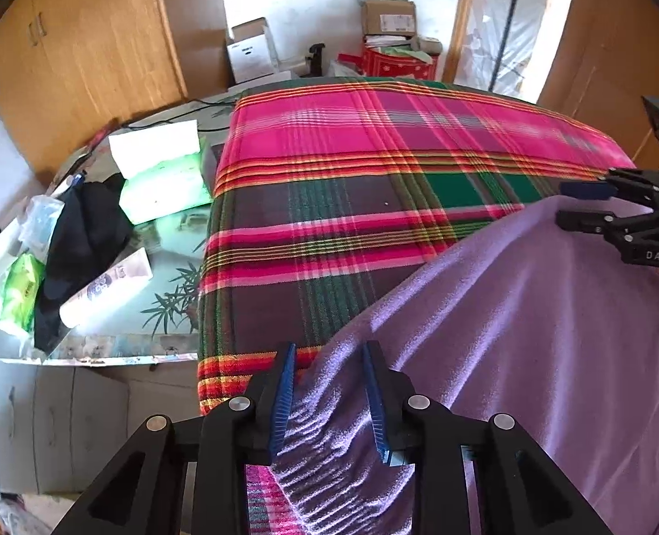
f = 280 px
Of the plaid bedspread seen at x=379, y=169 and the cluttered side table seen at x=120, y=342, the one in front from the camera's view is the plaid bedspread.
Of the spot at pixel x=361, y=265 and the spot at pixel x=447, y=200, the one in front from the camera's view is the spot at pixel x=361, y=265.
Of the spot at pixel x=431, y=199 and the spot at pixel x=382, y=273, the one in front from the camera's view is the spot at pixel x=382, y=273.
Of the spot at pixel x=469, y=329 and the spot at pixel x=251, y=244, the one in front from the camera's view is the spot at pixel x=469, y=329.
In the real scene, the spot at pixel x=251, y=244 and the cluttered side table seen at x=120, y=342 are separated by 9.4 inches, point to point.
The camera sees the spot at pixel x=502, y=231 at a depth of 5.8 inches.
